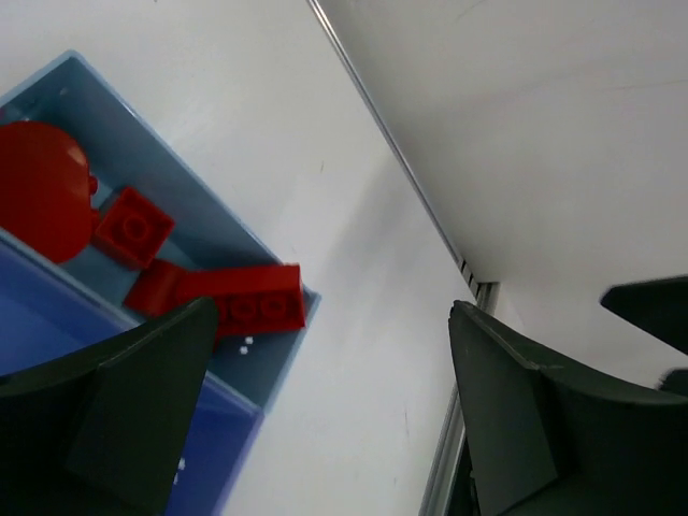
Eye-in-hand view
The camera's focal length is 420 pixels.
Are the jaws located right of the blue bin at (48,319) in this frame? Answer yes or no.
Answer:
Yes.
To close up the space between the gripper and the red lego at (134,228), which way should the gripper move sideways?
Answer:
Left.
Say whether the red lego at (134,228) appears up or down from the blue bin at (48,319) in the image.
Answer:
Up.
